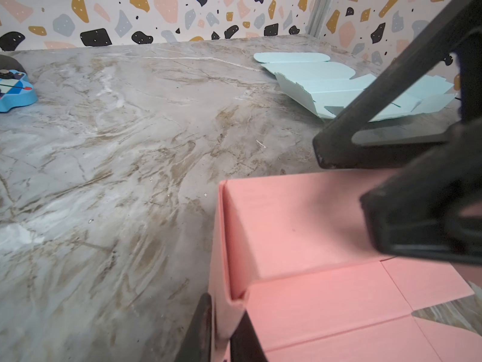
- What left-right shift would put the TCP in line with the blue toy at pixel <7, 93>? Measure in centimetres. Leave out the unit. Positive means left.
= +26.0
- Does the robot need to move its hand up or down, as its camera sees things, to point at the blue toy at pixel <7, 93>?
= up
- What's the along-axis gap between the gripper tips and the blue toy at pixel <7, 93>? Measure in centimetres. Leave out the unit.
= 21.8
